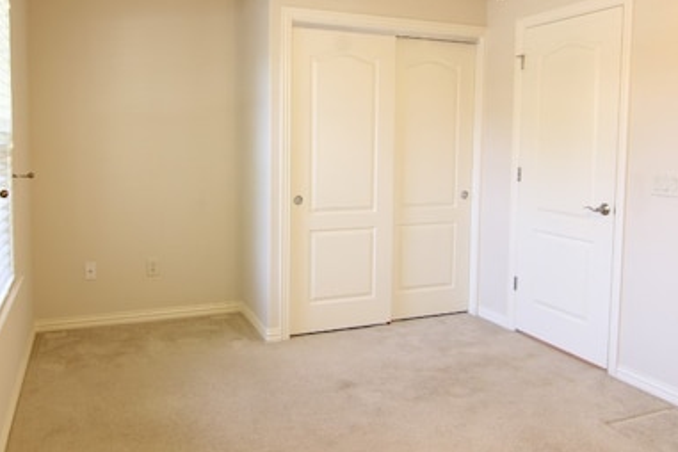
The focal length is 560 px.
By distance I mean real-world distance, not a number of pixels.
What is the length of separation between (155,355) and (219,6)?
2449 mm

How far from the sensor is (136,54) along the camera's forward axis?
12.4ft

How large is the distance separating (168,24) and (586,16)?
2.74 metres

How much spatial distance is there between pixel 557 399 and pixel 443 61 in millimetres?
2366

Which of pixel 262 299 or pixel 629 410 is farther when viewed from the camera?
pixel 262 299

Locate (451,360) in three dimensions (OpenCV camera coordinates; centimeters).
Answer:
(67, 80, 348)

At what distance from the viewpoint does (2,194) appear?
6.71 ft

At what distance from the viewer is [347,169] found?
151 inches

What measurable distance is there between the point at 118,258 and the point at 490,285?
2690 millimetres

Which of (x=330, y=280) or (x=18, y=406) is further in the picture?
(x=330, y=280)

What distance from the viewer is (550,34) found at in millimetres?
3523

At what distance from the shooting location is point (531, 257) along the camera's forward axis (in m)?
3.84

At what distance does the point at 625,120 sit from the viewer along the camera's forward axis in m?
3.09

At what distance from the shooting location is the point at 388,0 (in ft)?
12.2

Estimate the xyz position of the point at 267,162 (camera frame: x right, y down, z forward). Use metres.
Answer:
(-0.46, -0.42, 3.61)

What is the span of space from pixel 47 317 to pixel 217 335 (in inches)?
46.3

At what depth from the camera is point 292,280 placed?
3.79 metres

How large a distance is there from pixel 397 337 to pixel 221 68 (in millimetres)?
2289

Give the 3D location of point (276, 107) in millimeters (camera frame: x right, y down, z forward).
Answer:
(-400, -760, 3522)

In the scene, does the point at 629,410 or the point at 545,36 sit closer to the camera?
the point at 629,410

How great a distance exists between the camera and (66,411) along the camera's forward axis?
8.96 ft
